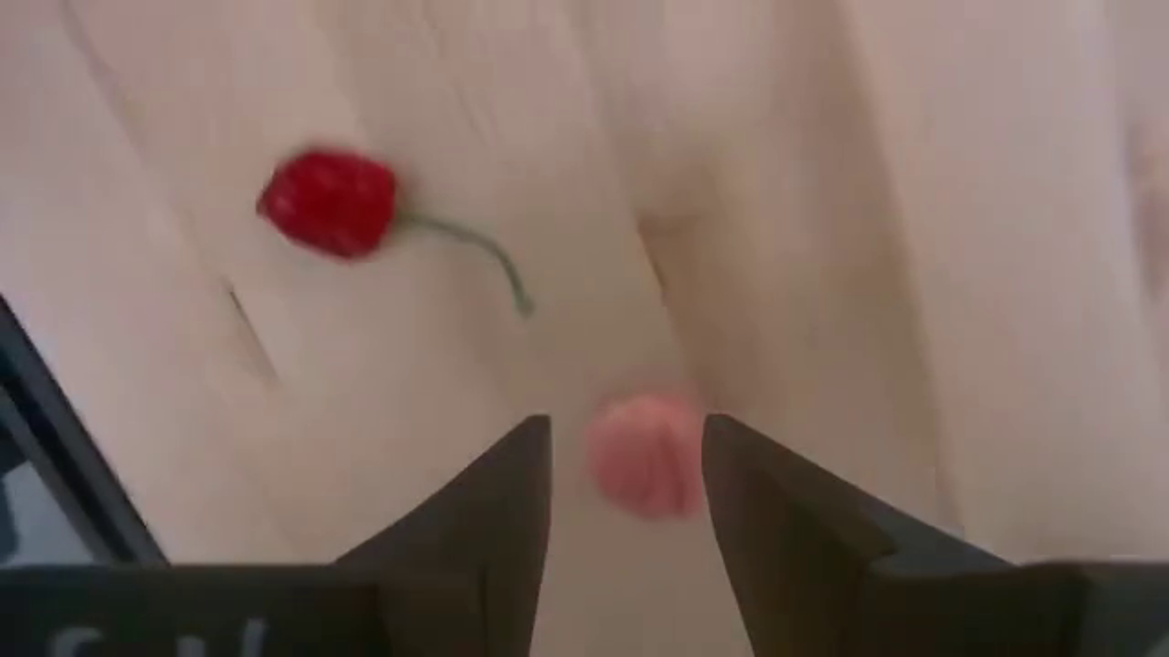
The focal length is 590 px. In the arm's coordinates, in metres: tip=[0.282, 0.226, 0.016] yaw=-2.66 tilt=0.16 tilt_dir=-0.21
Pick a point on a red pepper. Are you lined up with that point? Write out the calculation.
Red pepper: at (329, 201)
Going straight down, the gripper lands at: (639, 384)
Error right in the image ≈ -0.063 m
Error up in the image ≈ 0.041 m
Image right, in the arm's axes = (cos(yaw), sin(yaw)) = (cos(-2.66), sin(-2.66)) = (-0.886, -0.463)
Image up, in the arm's axes = (-sin(yaw), cos(yaw)) = (0.463, -0.886)
Move = error right × image right + error up × image up = -0.063 × (-0.886, -0.463) + 0.041 × (0.463, -0.886) = (0.075, -0.007) m
Goal = tip + move = (0.282, 0.226) + (0.075, -0.007) = (0.357, 0.219) m
Distance to move = √(0.075² + (-0.007)²) = 0.075 m
Lined up (within 0.02 m)? 0.075 ≥ 0.02, so no
